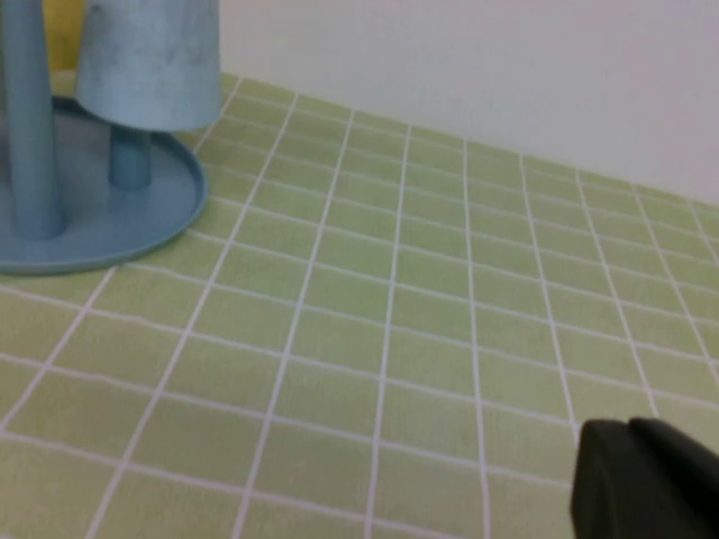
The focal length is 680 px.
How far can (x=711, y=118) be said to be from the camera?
1.859ft

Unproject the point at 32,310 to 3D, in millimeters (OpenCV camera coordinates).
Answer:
(-151, 15, 325)

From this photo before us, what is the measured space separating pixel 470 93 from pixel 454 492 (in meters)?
0.383

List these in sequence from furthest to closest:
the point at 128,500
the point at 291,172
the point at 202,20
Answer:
the point at 291,172 > the point at 202,20 > the point at 128,500

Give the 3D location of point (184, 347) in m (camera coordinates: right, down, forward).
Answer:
(-0.080, 0.034, 0.328)

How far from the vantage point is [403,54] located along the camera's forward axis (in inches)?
22.36

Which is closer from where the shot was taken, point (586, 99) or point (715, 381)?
point (715, 381)

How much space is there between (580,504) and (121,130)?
35.8cm

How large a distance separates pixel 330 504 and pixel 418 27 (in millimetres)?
409

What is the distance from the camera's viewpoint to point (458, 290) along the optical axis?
42.0 centimetres

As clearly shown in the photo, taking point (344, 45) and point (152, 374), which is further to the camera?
point (344, 45)

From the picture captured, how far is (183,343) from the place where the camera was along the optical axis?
33.1 cm

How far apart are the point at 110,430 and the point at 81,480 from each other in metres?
0.025

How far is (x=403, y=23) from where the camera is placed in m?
0.552

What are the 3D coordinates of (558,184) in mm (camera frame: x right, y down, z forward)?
(175, -79, 573)

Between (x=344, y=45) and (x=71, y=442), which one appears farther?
(x=344, y=45)

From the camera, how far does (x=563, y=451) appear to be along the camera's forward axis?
331mm

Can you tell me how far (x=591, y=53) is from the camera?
54.8 cm

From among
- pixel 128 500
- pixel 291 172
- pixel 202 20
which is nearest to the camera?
pixel 128 500

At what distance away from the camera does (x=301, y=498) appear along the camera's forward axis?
0.277 meters

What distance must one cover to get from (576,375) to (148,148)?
0.284 m

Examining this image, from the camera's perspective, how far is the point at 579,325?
41.9 centimetres

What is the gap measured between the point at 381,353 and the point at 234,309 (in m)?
0.081
